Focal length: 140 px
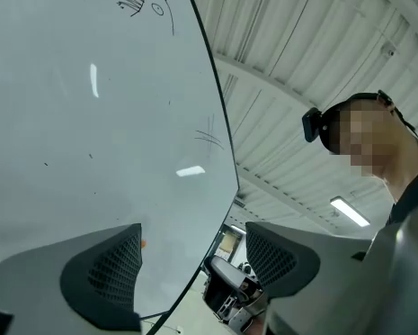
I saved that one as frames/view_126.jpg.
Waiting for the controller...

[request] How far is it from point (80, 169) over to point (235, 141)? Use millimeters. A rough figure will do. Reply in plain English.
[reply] Point (80, 169) and point (235, 141) are 2310 mm apart.
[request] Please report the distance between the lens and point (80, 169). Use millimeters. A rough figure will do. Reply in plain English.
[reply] The estimated depth of point (80, 169) from the camera is 165 mm.
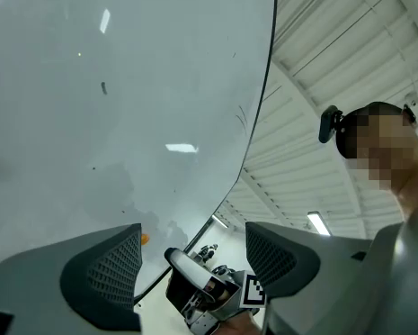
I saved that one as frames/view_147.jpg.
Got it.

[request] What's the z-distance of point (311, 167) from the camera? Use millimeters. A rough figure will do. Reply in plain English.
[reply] From the viewpoint of this photo, point (311, 167) is 1777 mm away.
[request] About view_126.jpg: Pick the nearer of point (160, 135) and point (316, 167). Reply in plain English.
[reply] Comparing point (160, 135) and point (316, 167), the smaller distance from the camera belongs to point (160, 135).
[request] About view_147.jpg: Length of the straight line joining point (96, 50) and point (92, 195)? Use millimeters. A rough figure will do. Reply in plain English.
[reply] Going straight from point (96, 50) to point (92, 195) covers 122 mm.
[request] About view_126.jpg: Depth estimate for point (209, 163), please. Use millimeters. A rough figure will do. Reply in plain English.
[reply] The distance between the camera and point (209, 163) comes out to 489 mm.
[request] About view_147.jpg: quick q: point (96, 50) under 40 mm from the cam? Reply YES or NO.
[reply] NO
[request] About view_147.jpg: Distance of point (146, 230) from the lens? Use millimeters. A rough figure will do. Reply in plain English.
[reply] The camera is separated from point (146, 230) by 229 mm.
